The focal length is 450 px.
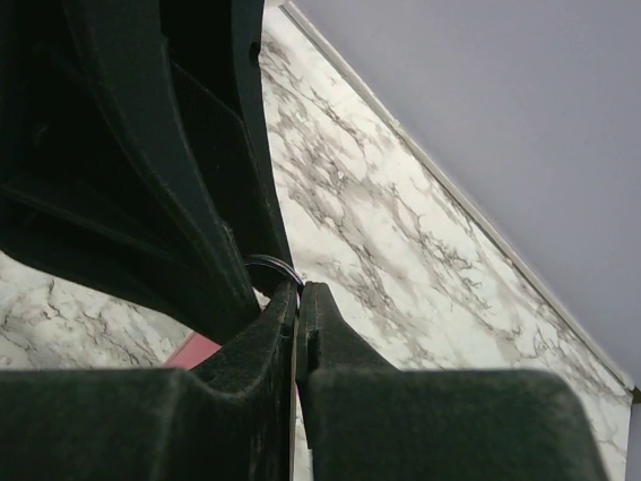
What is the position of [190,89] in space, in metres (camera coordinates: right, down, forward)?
(-0.036, -0.041, 0.121)

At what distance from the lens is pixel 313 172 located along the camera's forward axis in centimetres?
50.4

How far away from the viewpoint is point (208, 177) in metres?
0.134

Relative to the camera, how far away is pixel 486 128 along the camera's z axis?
59.5 cm

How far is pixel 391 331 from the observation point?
18.07 inches

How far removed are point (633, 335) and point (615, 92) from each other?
352mm

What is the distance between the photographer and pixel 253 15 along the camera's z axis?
11.9cm

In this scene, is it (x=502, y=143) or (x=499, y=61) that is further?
(x=502, y=143)

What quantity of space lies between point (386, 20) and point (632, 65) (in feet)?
0.977

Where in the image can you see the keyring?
[271, 264]

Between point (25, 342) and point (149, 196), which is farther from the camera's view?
point (25, 342)

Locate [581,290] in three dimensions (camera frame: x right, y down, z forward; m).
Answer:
(0.378, 0.072, 0.638)

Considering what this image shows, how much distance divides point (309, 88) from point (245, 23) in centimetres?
47.6

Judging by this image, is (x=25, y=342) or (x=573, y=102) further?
(x=573, y=102)

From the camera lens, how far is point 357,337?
96mm

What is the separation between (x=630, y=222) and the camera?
55.5 cm

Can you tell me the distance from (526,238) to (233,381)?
654 mm

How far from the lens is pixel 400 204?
56.0 centimetres
